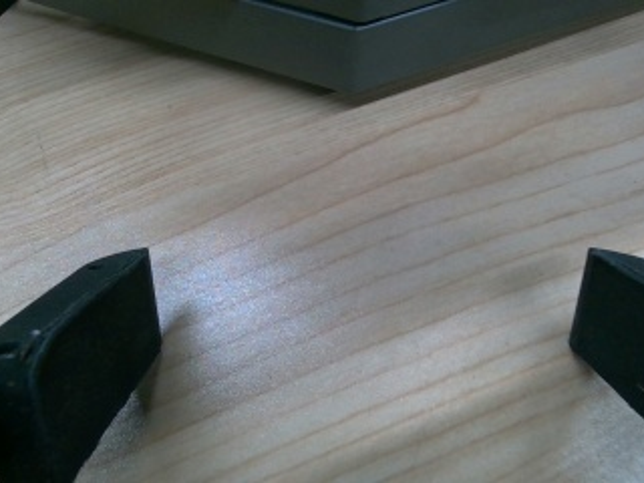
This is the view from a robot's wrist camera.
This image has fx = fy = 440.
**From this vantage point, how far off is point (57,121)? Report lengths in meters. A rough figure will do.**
The depth of point (57,121) is 0.15 m.

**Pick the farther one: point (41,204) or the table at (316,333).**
Between point (41,204) and the table at (316,333), the more distant from the lens is point (41,204).

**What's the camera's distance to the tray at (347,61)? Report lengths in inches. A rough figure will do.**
The tray at (347,61) is at a depth of 6 in.

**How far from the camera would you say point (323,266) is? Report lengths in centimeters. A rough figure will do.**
Point (323,266) sits 12 cm from the camera.

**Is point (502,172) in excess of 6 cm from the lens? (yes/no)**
Yes.

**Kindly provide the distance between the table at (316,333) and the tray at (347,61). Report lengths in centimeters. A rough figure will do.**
Taking depth into account, the table at (316,333) and the tray at (347,61) are 9 cm apart.

